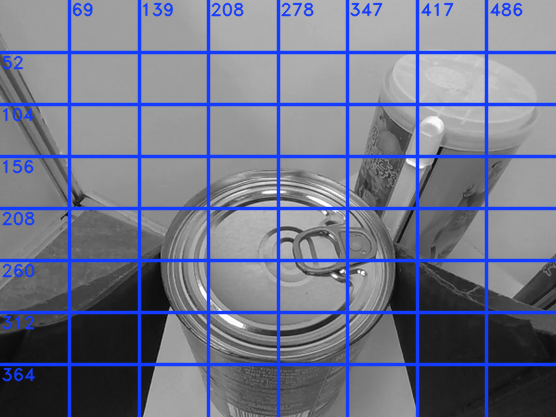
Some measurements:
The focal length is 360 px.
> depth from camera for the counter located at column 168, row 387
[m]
I'd say 0.200 m.
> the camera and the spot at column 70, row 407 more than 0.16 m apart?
no
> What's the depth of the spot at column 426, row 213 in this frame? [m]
Close to 0.169 m.
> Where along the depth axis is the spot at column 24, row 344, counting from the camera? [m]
0.062 m.
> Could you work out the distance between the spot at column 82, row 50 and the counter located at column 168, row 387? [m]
I'd say 0.465 m.
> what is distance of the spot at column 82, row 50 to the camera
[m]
About 0.484 m from the camera.
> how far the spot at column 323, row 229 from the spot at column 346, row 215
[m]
Looks like 0.013 m.
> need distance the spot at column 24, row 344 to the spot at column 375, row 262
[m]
Estimated: 0.095 m.
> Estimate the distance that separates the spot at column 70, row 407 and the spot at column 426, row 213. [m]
About 0.152 m.
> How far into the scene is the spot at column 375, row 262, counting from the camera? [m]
Roughly 0.119 m from the viewpoint.
